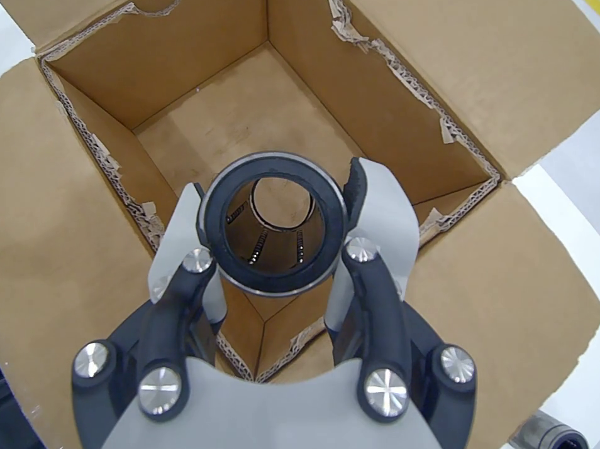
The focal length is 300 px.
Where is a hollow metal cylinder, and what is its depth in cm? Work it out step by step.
Pixel: (273, 274)
Opposite edges: (236, 160), (315, 285)
Size in pixels = √((315 - 236)² + (285 - 160)²) = 148 px
True size ≈ 4.7 cm
Distance = focal length × true size / size in pixels = 300 × 4.7 / 148 = 9.5 cm
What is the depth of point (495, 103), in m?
0.210
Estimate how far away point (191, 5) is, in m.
0.281
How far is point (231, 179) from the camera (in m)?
0.097
